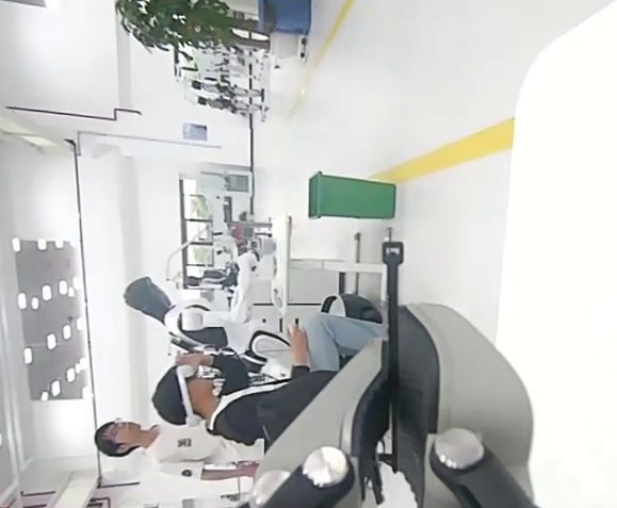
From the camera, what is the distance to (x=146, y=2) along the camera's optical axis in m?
5.504

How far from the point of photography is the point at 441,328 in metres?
0.108

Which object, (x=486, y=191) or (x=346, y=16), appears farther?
(x=346, y=16)

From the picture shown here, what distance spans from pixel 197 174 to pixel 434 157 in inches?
210.02

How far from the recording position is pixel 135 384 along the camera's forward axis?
689.1cm

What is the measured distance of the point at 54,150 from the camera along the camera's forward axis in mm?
7173

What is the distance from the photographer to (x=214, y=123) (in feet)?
23.397

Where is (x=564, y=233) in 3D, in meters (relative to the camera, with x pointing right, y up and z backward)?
(0.223, 0.017, -0.388)

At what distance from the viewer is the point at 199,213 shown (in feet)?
22.905

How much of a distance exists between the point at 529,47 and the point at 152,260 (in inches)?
243.34

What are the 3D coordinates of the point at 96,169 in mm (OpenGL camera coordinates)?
(-2672, 989, -7080)

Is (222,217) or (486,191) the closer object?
(486,191)

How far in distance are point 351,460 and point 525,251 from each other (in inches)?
16.42

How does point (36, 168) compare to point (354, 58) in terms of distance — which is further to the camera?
point (36, 168)

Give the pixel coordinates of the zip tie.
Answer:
[394,279]

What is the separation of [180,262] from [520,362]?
6617 millimetres

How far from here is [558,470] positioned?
0.355 m

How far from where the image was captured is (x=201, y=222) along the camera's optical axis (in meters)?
6.938
